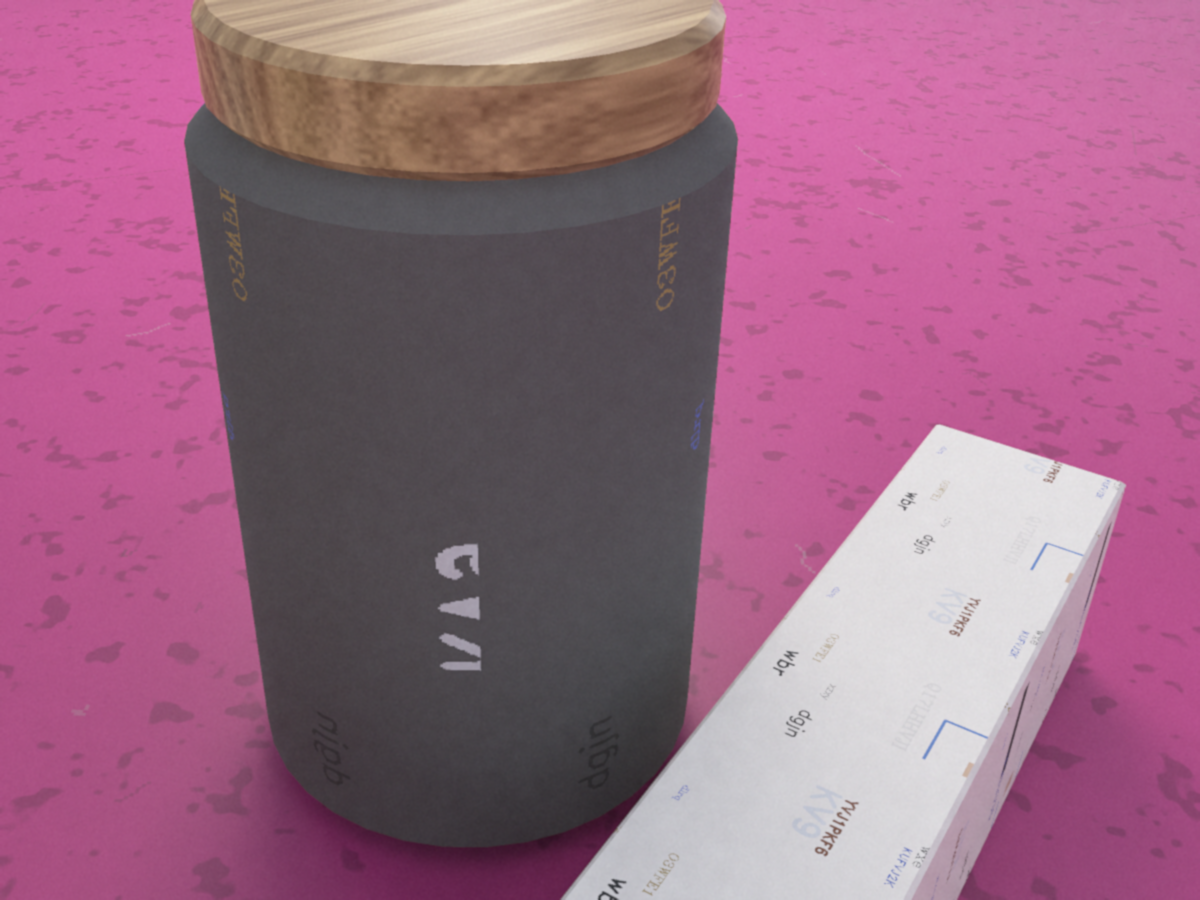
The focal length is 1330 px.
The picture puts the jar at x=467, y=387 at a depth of 180mm.
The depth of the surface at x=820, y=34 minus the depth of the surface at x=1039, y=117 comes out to 99mm.
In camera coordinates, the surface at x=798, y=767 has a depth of 195mm.
